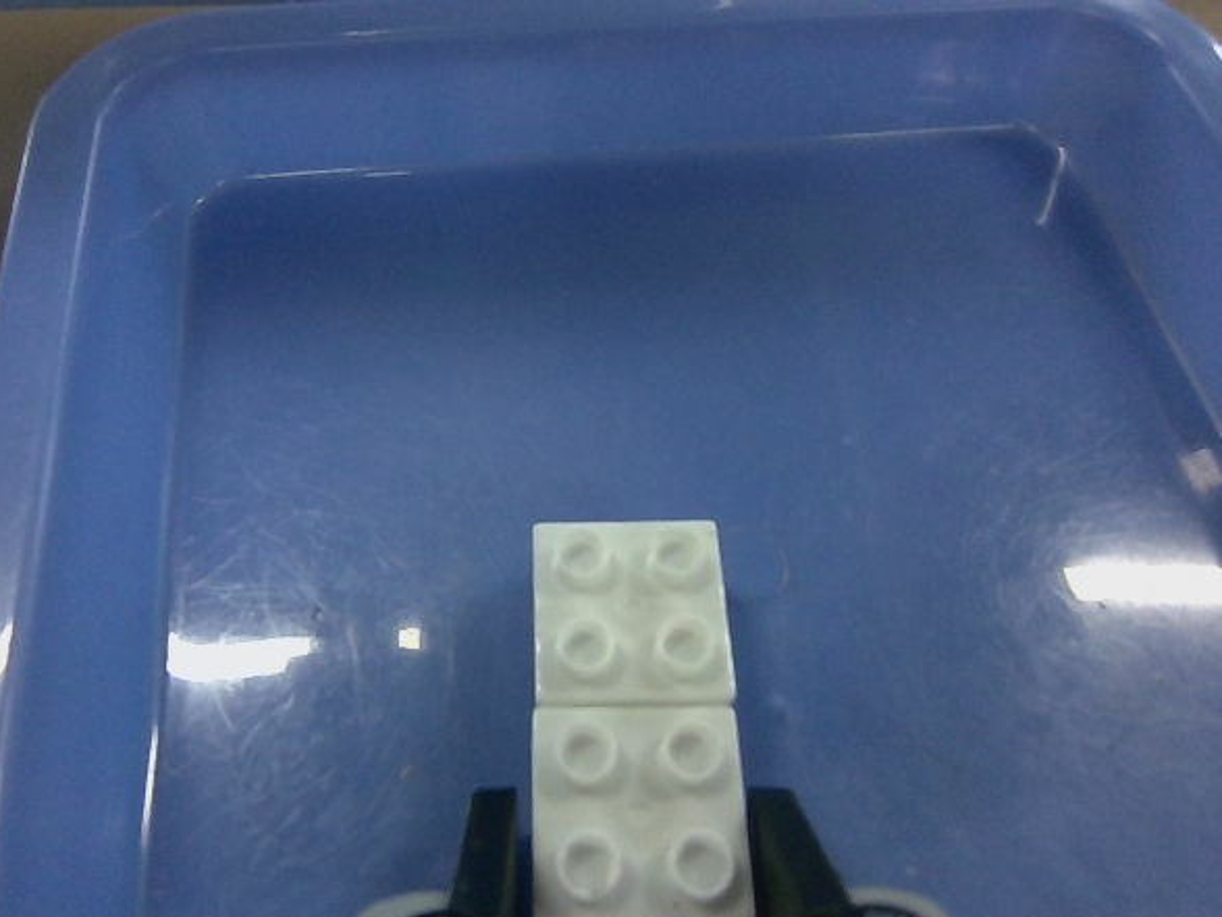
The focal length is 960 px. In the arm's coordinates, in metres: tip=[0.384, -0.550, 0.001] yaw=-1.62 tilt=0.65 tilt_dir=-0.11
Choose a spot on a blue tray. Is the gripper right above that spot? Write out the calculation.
Blue tray: pixel (379, 285)
Where the gripper would land: (634, 853)
Gap right in the picture ≈ -0.052 m
Gap up in the picture ≈ 0.123 m
Picture right, in the arm's axes = (cos(yaw), sin(yaw)) = (cos(-1.62), sin(-1.62)) = (-0.049, -0.999)
Picture up, in the arm's axes = (-sin(yaw), cos(yaw)) = (0.999, -0.049)
Move = gap right × picture right + gap up × picture up = -0.052 × (-0.049, -0.999) + 0.123 × (0.999, -0.049) = (0.125, 0.046) m
New position = tip + move = (0.384, -0.550) + (0.125, 0.046) = (0.509, -0.504) m
Length of the move = √(0.125² + 0.046²) = 0.133 m
Lined up (within 0.02 m)? 0.133 ≥ 0.02, so no
